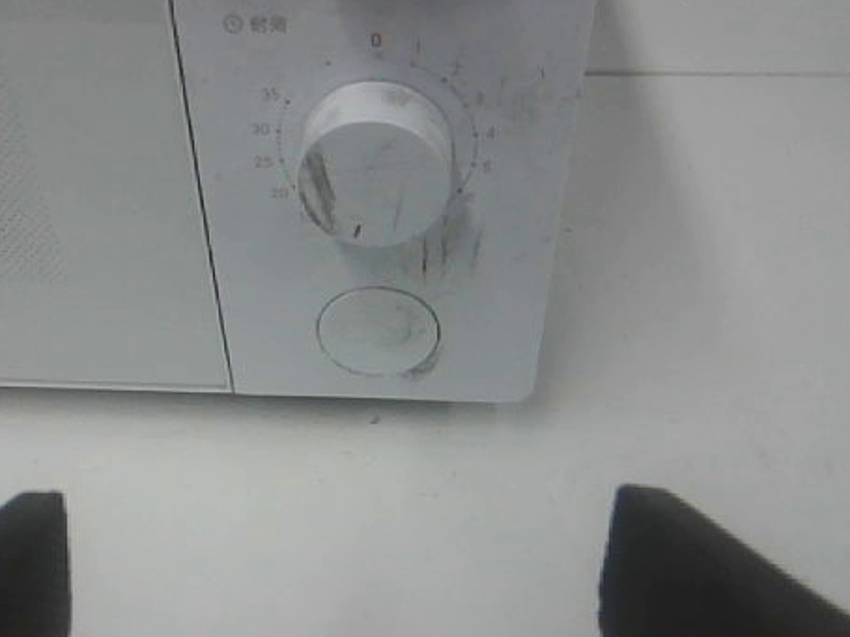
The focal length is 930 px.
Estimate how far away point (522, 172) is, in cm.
23.1
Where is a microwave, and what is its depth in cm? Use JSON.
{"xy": [105, 144], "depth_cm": 23.7}
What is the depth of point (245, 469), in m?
0.294
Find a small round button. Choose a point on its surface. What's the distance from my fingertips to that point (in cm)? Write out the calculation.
Where the fingertips would meet: pixel (337, 555), depth ≈ 12.0 cm
Small round button: pixel (380, 331), depth ≈ 27.1 cm
Ahead = object depth − fingertip depth = 27.1 − 12.0 = 15.1 cm
Right of the fingertips ≈ 1.3 cm
Down from the fingertips ≈ -2.6 cm
Total distance = √(ahead² + right² + down²) = √(15.1² + 1.3² + (-2.6)²) = 15.4 cm
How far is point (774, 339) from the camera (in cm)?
33.0
